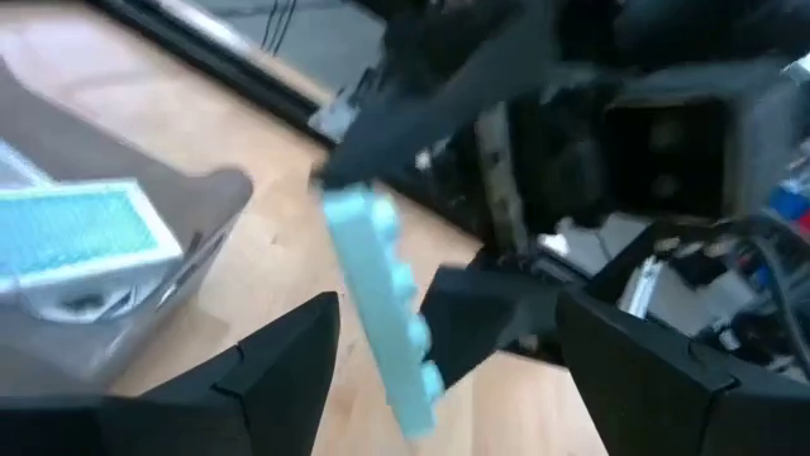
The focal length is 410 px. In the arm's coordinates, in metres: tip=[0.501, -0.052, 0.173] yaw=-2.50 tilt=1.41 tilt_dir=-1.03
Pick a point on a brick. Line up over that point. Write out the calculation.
Brick: at (379, 304)
Where the gripper would land: below the picture
Error right in the picture ≈ -0.020 m
Error up in the picture ≈ -0.014 m, ignoring height (the point only appears above the landing spot because of the viewpoint)
Picture right, in the arm's axes = (cos(yaw), sin(yaw)) = (cos(-2.50), sin(-2.50)) = (-0.801, -0.598)
Picture up, in the arm's axes = (-sin(yaw), cos(yaw)) = (0.598, -0.801)
Move = error right * picture right + error up * picture up = -0.020 * (-0.801, -0.598) + (-0.014) * (0.598, -0.801) = (0.008, 0.023) m
Target = tip + move = (0.501, -0.052) + (0.008, 0.023) = (0.509, -0.029) m
Length of the move = sqrt(0.008^2 + 0.023^2) = 0.024 m
Already lined up (within 0.02 m)? 0.024 >= 0.02, so no
